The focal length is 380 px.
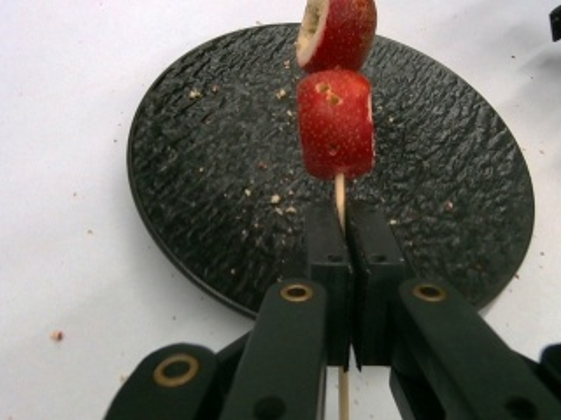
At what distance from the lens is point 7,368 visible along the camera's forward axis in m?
0.148

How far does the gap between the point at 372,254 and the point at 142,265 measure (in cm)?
12.7

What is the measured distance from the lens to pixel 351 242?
0.288ft

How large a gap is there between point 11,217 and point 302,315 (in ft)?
0.572

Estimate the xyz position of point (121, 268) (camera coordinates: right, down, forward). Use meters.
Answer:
(-0.070, 0.026, 0.173)

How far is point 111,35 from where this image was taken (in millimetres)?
261

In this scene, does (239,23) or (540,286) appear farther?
(239,23)

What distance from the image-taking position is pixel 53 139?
209 mm

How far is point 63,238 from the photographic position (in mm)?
179

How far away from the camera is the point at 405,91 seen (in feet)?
0.785

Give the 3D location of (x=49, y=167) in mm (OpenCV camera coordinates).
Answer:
(-117, -22, 199)

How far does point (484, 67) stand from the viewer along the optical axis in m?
0.289

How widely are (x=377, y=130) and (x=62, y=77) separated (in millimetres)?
192

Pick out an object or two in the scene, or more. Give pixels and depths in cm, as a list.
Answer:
- fruit skewer (335, 105): 9.4 cm

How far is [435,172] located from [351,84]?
133mm

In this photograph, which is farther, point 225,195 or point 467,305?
point 225,195

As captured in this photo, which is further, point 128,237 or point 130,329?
point 128,237

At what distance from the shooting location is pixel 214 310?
0.166 m
